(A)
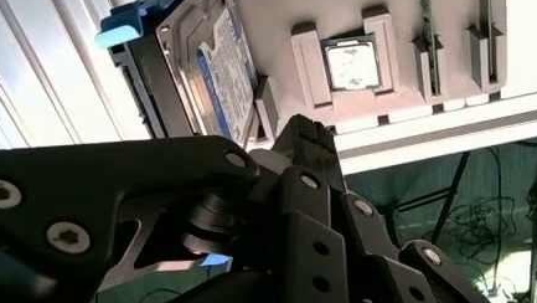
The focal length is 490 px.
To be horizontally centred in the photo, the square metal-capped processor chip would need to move left.
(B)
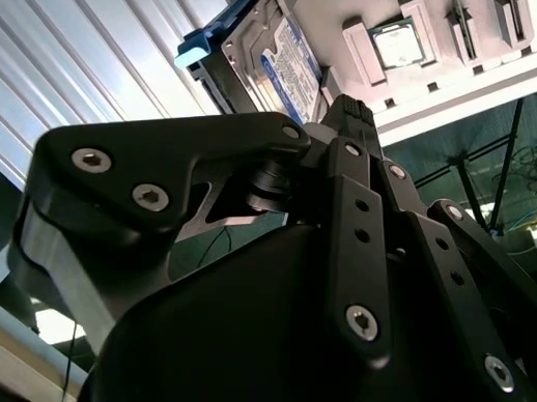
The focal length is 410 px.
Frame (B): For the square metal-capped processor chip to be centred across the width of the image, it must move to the left.
